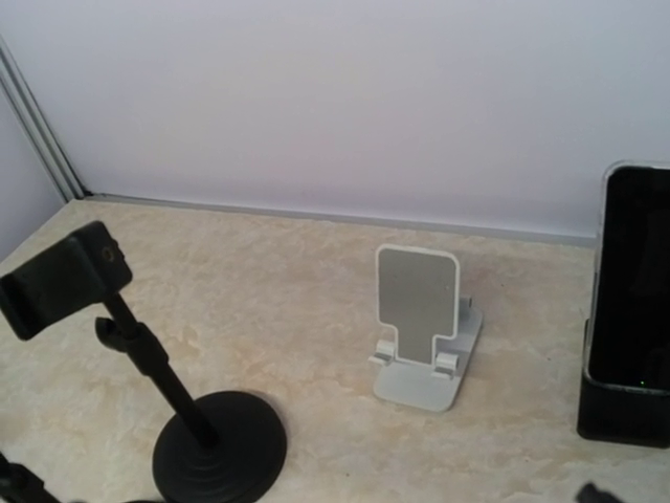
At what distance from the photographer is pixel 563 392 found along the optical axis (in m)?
0.383

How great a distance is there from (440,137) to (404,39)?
4.20 inches

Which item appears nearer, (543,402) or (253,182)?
(543,402)

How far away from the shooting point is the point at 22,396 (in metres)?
0.519

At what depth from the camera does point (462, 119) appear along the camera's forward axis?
0.506m

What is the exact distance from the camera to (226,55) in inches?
22.85

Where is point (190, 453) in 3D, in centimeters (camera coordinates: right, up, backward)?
(-11.1, -16.0, -40.3)

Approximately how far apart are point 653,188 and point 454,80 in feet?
0.799

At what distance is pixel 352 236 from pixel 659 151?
0.327 meters

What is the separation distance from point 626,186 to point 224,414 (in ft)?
1.124

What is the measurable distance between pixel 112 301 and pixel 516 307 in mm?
335

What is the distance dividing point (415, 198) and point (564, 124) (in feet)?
0.624

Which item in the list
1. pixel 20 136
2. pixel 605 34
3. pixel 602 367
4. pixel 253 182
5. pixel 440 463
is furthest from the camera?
pixel 20 136

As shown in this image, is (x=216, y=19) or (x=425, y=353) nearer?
(x=425, y=353)

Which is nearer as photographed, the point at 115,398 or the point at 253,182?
the point at 115,398

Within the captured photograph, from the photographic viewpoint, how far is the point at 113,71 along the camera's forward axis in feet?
2.227

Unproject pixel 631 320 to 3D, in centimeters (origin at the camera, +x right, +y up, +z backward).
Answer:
(19.2, -4.3, -31.2)

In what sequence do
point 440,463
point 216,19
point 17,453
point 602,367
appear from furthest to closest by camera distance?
point 216,19 → point 17,453 → point 440,463 → point 602,367

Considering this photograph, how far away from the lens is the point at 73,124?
79.7cm

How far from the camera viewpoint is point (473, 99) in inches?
19.16

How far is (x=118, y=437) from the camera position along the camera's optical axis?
44.9 cm

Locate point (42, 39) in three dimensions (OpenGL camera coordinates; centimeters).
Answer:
(-42.4, 31.3, -69.9)

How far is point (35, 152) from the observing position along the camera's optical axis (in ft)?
2.754
